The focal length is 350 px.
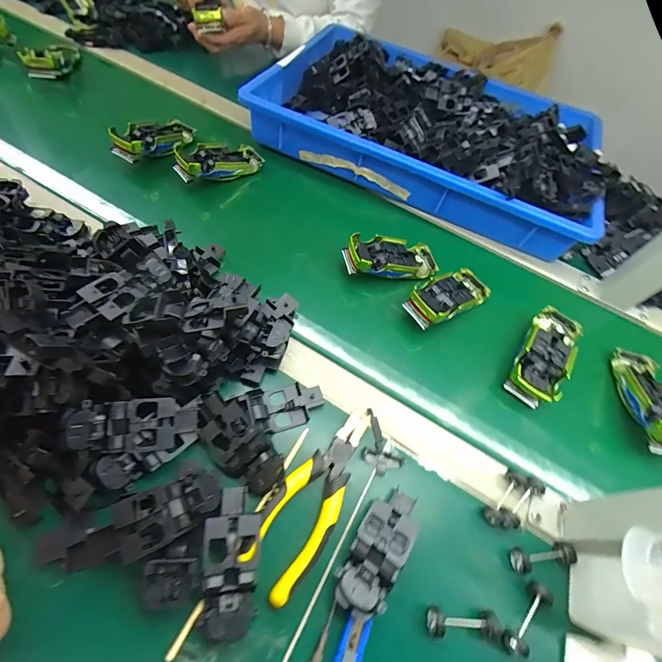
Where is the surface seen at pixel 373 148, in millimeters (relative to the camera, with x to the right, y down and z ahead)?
(59, -254, 476)

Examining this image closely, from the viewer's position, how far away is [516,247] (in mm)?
531

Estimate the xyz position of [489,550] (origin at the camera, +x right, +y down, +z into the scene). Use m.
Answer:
(0.147, 0.203, 0.334)

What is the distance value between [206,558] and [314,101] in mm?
670

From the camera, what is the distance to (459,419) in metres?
0.427

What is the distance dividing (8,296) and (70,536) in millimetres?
206

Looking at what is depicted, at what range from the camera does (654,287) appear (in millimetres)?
458

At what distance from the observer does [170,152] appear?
516mm

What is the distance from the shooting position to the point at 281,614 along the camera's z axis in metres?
0.283

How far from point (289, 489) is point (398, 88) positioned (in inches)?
25.72

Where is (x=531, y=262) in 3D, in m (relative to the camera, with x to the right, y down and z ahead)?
(0.306, -0.106, 0.539)

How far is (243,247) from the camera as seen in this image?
590 mm

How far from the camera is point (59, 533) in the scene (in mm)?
277

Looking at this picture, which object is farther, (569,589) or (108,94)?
(108,94)

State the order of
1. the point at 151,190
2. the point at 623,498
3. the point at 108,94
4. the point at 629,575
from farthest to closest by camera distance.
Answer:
the point at 108,94 → the point at 151,190 → the point at 623,498 → the point at 629,575

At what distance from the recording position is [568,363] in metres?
0.415

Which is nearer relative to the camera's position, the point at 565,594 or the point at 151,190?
the point at 565,594

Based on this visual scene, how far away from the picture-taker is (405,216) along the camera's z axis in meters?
0.560

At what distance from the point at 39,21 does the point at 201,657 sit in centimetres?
97.1

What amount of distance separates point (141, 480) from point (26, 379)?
0.128m

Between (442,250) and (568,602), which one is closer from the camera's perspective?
(568,602)

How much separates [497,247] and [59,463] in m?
0.601

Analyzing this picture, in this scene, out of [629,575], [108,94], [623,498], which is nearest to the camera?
[629,575]
